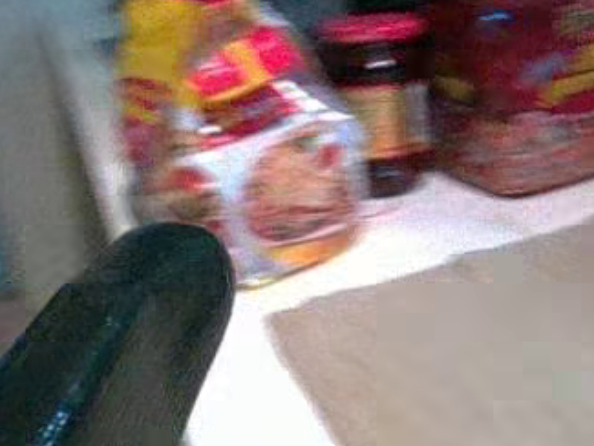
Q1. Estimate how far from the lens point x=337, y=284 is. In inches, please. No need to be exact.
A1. Approx. 15 inches.

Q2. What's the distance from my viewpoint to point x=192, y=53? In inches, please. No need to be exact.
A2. Approx. 15 inches.

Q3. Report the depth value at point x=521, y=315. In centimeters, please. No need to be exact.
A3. Approx. 32 centimeters.

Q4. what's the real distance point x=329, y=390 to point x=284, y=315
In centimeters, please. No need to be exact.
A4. Approx. 6 centimeters.

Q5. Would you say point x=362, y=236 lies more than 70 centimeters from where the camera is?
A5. No.

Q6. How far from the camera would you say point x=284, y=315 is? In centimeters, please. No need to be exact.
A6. Approx. 35 centimeters.

